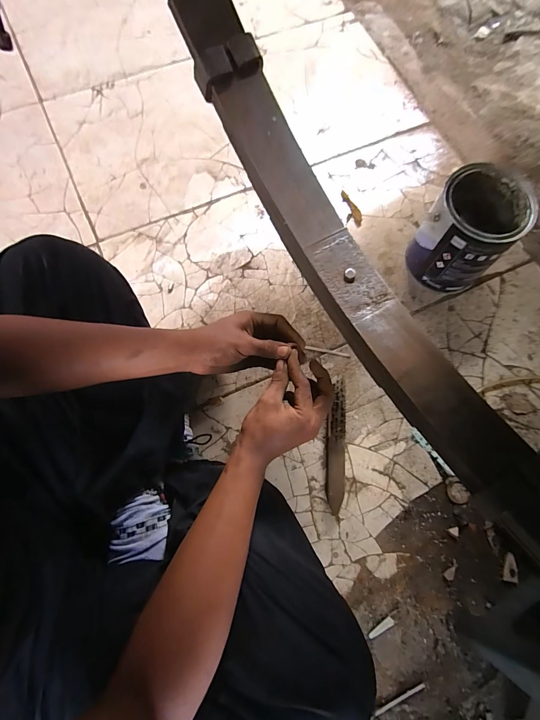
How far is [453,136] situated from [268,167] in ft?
1.984

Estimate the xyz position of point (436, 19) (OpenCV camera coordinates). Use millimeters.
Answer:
(408, -808, 861)

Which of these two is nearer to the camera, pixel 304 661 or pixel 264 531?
pixel 304 661

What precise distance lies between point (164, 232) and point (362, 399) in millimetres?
510

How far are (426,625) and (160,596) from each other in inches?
16.59

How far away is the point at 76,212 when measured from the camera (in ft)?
2.268

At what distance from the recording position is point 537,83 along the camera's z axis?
30.03 inches

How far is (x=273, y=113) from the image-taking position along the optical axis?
0.393m

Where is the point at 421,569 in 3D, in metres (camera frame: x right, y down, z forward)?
(0.246, 0.343, 0.481)

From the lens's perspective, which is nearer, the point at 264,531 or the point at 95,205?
the point at 264,531

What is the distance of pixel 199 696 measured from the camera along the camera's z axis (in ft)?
0.830

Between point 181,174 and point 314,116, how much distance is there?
333mm

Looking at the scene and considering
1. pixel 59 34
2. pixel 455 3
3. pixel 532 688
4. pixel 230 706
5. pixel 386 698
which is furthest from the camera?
pixel 455 3

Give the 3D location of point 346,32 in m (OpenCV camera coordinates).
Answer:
(0.184, -0.751, 0.839)

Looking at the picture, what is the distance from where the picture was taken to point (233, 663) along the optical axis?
0.283 metres

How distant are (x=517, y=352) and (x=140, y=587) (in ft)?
2.288

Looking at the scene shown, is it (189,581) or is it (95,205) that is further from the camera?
(95,205)

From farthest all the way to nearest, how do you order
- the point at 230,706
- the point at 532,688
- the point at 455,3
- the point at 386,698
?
the point at 455,3, the point at 386,698, the point at 532,688, the point at 230,706

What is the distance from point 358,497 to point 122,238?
0.661 m

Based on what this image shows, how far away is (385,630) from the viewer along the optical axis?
44.8 centimetres

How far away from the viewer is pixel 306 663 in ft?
0.915

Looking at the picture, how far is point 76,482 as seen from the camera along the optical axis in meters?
0.388

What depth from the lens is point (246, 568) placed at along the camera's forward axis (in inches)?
13.29
